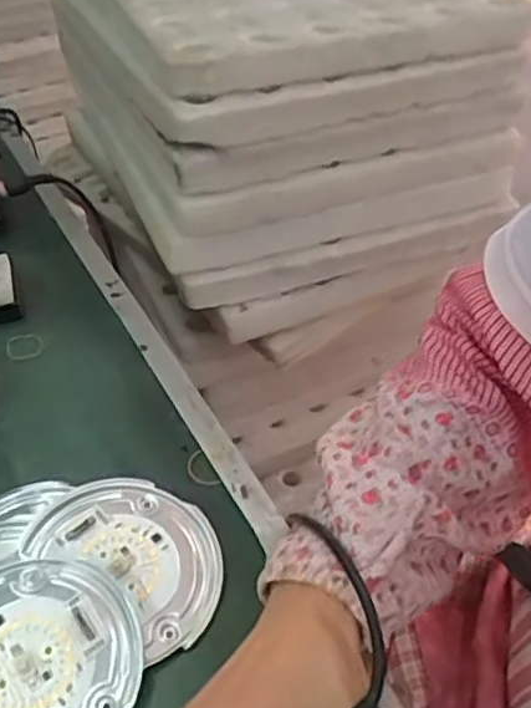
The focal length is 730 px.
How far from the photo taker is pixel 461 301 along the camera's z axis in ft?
1.35

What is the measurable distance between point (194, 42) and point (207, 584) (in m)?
0.46

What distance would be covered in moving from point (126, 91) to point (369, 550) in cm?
57.2

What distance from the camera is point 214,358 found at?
84.9 cm

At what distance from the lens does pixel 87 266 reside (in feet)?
2.09

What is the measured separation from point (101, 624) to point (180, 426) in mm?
149

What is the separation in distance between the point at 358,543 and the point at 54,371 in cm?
29.9

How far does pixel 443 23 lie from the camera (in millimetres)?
688

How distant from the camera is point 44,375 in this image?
53.6cm

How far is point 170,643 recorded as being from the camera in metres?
0.37

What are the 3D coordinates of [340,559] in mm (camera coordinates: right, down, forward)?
(33, 91, 328)

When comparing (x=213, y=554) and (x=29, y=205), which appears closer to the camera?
(x=213, y=554)

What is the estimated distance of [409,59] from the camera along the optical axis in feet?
2.18

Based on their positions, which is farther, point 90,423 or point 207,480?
point 90,423

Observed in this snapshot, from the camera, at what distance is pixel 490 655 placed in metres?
0.45

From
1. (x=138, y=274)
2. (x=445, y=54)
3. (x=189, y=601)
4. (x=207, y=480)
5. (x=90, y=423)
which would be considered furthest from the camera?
(x=138, y=274)

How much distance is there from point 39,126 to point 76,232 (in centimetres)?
136.3

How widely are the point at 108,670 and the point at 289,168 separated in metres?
0.46

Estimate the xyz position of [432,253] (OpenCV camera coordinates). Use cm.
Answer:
(17.8, -10.8, 78.0)

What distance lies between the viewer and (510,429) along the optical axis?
393 mm

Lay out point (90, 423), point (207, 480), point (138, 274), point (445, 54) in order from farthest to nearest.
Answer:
point (138, 274), point (445, 54), point (90, 423), point (207, 480)

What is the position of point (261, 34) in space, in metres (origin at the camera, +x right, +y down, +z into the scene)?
(-0.003, -0.292, 0.661)

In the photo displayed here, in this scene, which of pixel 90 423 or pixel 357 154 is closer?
pixel 90 423
